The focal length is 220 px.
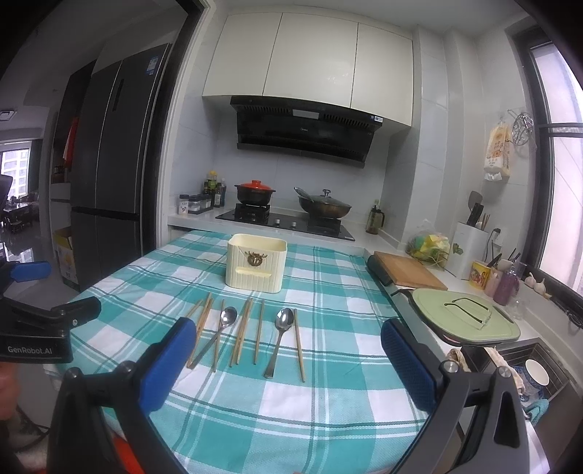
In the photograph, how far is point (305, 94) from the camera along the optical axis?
39.78 inches

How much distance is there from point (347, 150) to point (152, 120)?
46.14 inches

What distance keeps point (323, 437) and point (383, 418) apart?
4.13 inches

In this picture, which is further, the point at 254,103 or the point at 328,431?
the point at 254,103

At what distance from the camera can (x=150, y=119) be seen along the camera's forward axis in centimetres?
84.5

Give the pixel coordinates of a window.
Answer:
[562,190]

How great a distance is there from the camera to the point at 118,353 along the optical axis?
28.3 cm

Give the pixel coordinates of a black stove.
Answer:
(287,223)

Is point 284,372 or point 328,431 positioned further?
point 284,372

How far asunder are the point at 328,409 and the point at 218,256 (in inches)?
25.68

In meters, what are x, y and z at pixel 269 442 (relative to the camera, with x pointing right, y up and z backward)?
(-0.023, -0.249, -0.215)

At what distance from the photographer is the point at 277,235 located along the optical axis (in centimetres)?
105.4

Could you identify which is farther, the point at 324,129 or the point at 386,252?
the point at 324,129

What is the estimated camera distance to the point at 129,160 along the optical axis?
0.927 meters

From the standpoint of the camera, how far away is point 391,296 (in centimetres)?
64.2

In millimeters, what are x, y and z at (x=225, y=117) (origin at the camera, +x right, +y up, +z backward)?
(-466, 1003, -1414)

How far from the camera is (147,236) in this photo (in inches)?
40.71

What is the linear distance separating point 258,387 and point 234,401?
51mm

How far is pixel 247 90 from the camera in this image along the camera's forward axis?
102.0 cm
